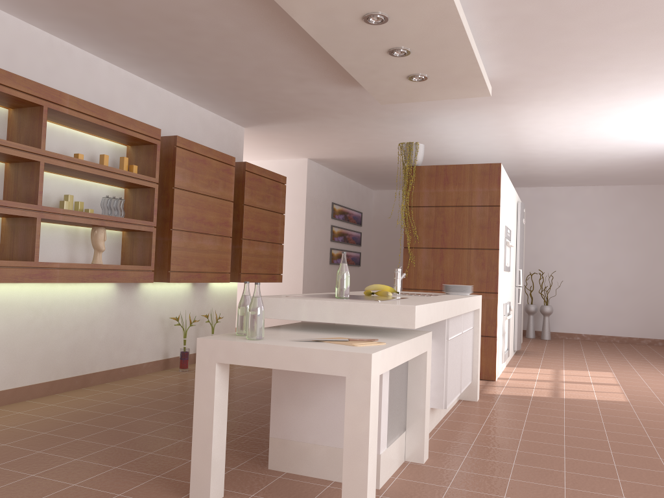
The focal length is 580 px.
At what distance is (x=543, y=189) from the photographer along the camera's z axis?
9609 mm

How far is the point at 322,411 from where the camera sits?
260cm

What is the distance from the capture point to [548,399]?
450 centimetres

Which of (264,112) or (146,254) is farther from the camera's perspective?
(264,112)

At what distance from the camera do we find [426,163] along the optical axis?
7962 millimetres

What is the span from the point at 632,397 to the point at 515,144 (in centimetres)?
315

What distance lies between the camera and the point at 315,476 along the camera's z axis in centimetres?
259

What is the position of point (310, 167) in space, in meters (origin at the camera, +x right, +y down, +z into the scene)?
(-0.30, -1.14, 8.03)

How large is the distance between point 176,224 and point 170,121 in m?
1.08

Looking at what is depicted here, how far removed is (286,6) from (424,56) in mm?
1055

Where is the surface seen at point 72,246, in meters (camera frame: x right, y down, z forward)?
(-1.84, -0.02, 4.08)

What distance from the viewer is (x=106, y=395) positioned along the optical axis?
13.3 feet

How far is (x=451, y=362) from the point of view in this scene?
3.50m

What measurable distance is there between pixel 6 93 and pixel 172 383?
243 cm

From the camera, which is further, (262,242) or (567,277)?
(567,277)

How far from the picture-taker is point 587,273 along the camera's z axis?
366 inches

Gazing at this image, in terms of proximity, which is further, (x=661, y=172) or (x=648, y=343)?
(x=648, y=343)

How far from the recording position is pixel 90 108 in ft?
12.6

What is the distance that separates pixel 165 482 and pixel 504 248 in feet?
13.8

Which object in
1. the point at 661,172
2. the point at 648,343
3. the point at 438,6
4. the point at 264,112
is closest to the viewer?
the point at 438,6

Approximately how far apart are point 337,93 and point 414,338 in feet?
9.89

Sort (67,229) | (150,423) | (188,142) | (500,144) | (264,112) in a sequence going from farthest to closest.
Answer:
(500,144) > (264,112) > (188,142) > (67,229) > (150,423)

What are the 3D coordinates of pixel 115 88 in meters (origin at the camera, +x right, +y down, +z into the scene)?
(-1.71, -1.27, 4.55)
